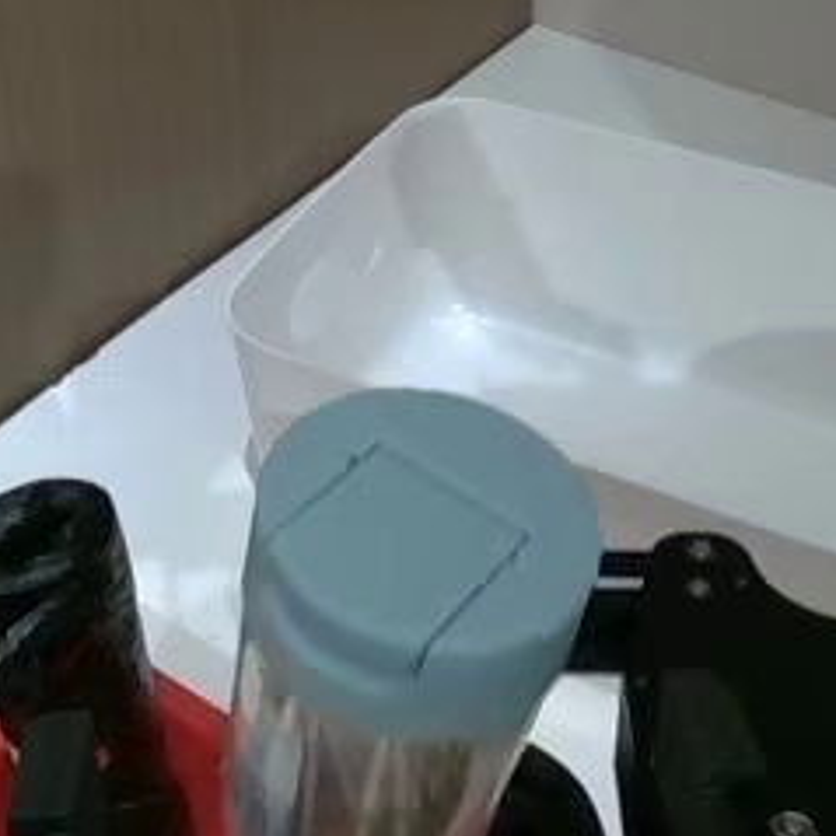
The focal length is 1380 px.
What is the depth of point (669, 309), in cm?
63.1
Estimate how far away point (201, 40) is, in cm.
65.2
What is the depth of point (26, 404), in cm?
65.0
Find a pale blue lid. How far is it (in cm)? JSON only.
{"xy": [424, 540], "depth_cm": 19.0}
